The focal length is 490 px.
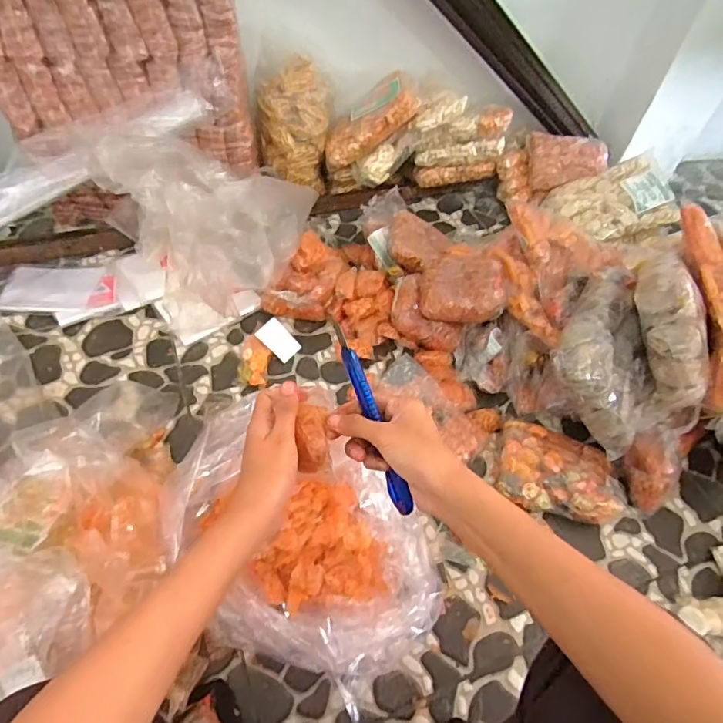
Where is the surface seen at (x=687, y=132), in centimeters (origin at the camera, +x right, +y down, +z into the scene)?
(82.0, -57.8, 122.4)

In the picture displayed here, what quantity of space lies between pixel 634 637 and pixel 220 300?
0.701 m

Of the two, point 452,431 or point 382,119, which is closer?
point 452,431

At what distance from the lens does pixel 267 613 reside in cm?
54.5

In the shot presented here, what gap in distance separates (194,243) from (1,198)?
414 millimetres

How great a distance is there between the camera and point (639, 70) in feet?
3.737

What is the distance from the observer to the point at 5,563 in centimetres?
51.8

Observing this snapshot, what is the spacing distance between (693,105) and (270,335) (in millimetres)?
1145

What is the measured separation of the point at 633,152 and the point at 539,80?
0.317 meters

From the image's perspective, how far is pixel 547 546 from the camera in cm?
30.8

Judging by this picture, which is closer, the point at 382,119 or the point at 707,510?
the point at 707,510

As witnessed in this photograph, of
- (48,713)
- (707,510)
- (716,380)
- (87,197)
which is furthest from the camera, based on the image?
(87,197)

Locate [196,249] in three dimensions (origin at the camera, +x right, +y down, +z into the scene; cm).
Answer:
(-27.2, -18.4, 79.9)

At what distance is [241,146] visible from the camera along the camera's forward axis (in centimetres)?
102.6

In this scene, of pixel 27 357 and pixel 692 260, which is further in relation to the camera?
pixel 27 357

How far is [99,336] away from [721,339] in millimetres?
1050

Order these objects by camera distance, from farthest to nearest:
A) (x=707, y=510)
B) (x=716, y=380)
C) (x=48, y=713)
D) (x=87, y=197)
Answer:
(x=87, y=197) → (x=707, y=510) → (x=716, y=380) → (x=48, y=713)

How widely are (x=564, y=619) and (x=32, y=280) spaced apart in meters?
1.048

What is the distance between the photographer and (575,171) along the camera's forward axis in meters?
1.178

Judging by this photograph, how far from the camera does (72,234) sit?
102.0 cm

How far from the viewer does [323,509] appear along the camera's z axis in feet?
2.140

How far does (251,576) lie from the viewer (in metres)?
0.596

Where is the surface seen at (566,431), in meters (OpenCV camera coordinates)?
(0.375, 0.128, 0.890)
